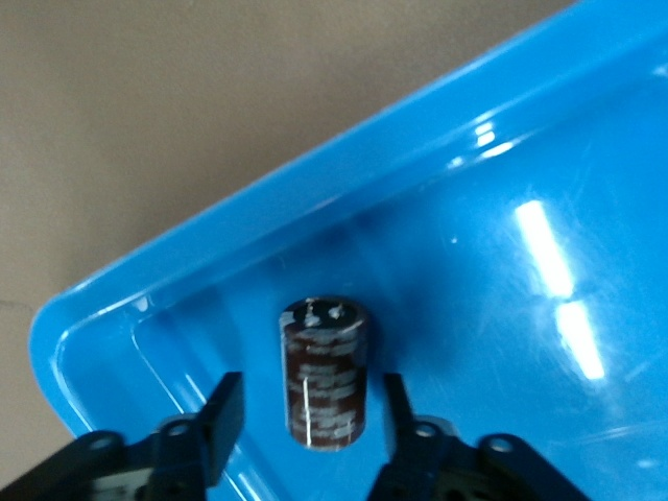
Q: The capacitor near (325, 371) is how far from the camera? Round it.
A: It's 13 cm away.
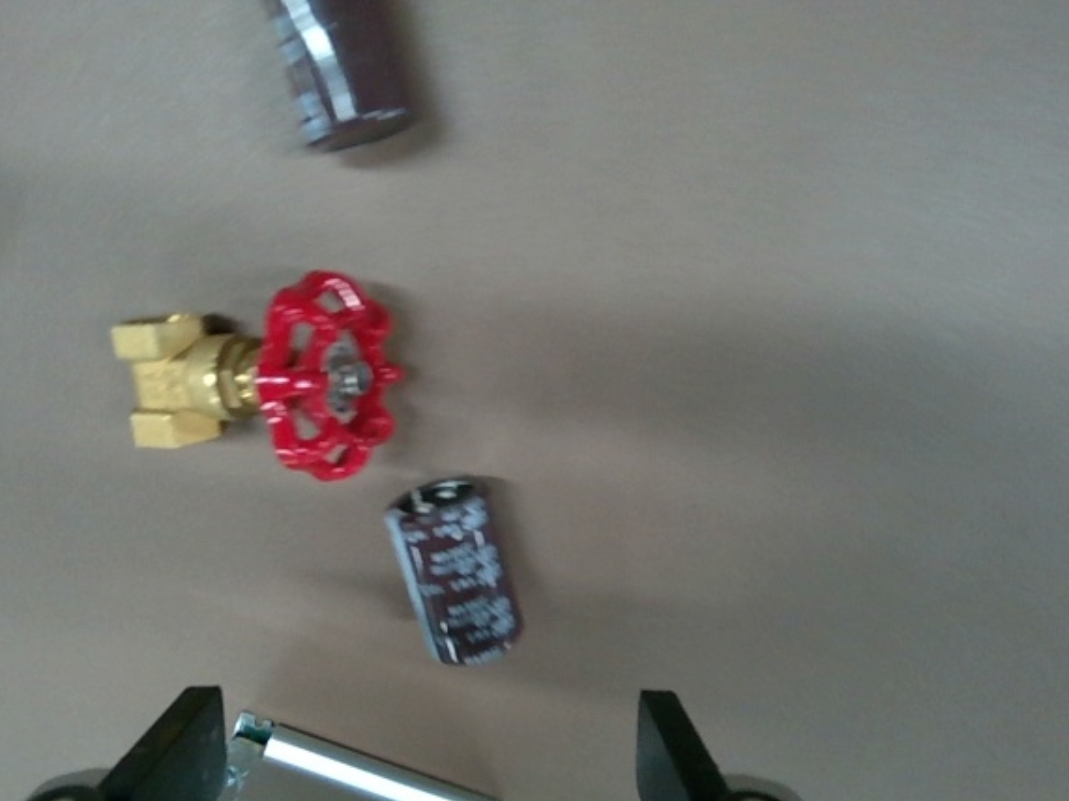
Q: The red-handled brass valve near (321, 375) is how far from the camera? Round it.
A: It's 16 cm away.
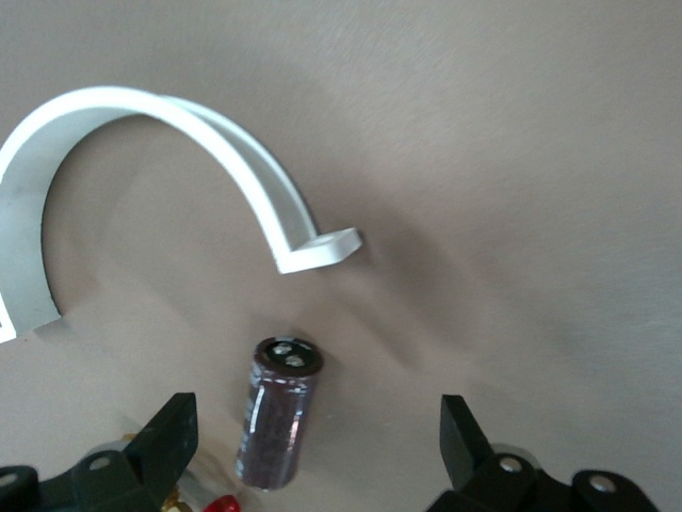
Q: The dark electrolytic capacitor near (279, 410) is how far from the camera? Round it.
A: It's 17 cm away.
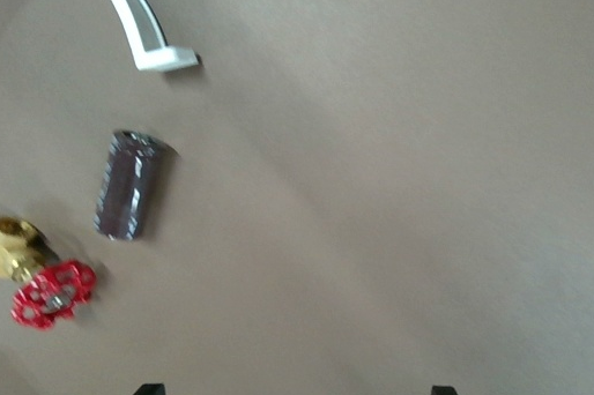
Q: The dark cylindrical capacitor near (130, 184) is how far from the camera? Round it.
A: It's 26 cm away.
